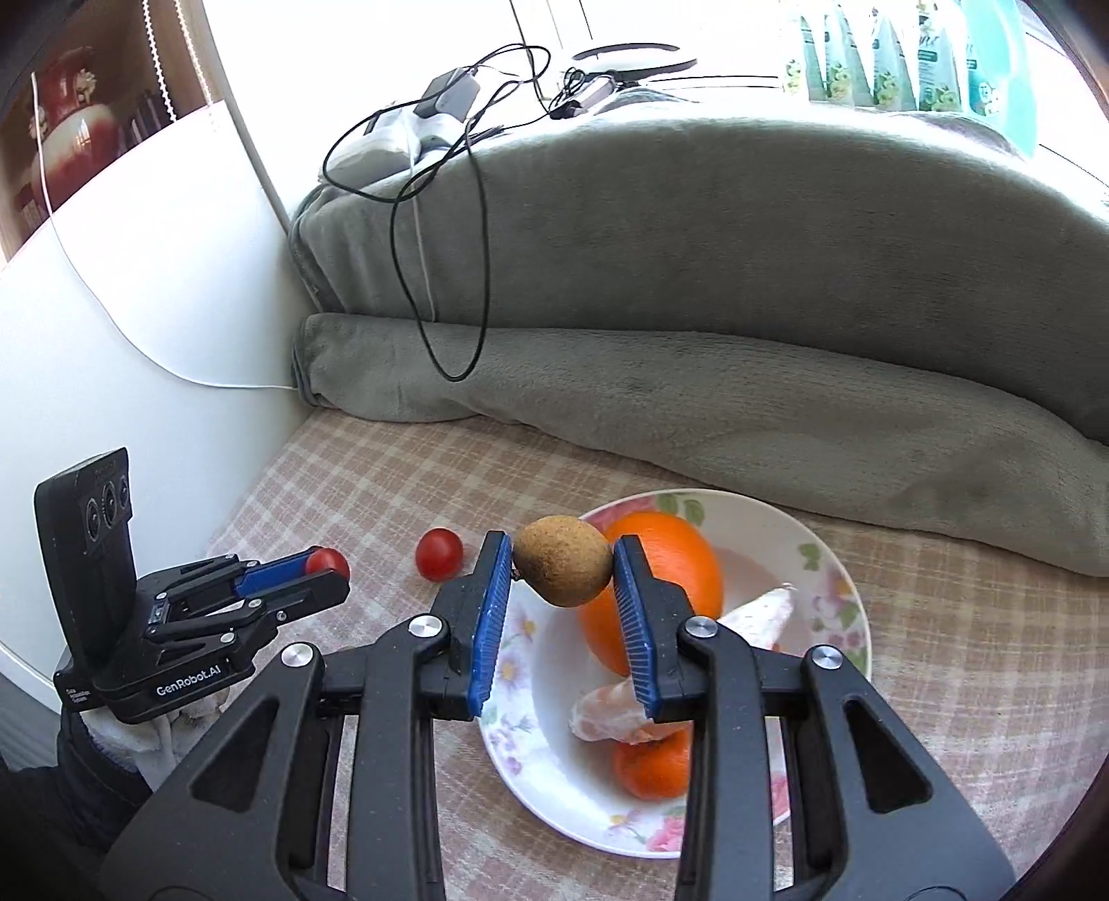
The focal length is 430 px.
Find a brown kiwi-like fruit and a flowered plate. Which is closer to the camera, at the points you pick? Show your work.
Brown kiwi-like fruit: at (563, 569), depth ~ 11.3 cm
Flowered plate: at (843, 576), depth ~ 15.8 cm
Compare the depths: 11.3 < 15.8
Answer: brown kiwi-like fruit
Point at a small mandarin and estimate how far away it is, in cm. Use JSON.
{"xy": [653, 766], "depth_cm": 12.5}
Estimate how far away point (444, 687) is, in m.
0.064
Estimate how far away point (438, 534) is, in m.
0.252
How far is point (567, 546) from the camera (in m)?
0.117
